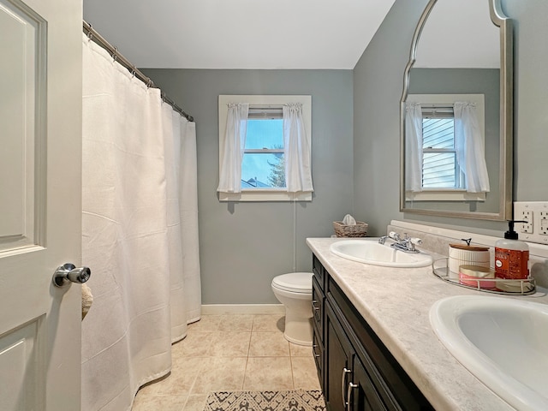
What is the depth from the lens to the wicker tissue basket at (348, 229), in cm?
187.5
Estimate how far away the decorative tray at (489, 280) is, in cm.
69.1
